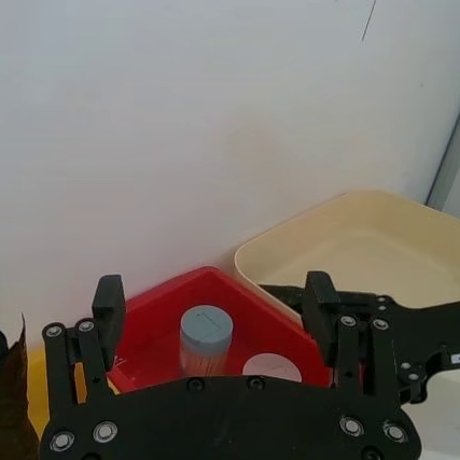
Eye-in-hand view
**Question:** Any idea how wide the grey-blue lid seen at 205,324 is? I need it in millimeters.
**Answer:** 48 mm.

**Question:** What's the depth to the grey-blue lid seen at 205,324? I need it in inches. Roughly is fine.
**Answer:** 16 in.

